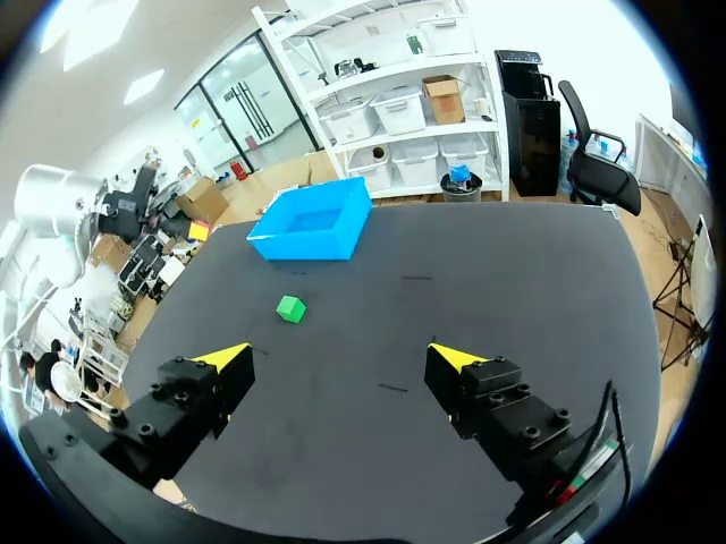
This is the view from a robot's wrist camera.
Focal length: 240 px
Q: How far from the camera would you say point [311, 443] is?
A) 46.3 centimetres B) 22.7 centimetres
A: B
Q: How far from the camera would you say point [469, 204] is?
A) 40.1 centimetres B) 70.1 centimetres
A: A
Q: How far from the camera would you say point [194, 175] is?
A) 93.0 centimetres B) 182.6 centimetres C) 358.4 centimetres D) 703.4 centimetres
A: C
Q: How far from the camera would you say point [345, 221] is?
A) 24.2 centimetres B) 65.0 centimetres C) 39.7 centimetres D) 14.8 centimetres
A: C
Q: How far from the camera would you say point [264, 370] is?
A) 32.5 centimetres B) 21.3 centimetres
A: A
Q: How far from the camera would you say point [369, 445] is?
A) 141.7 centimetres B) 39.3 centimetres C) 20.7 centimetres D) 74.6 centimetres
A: C
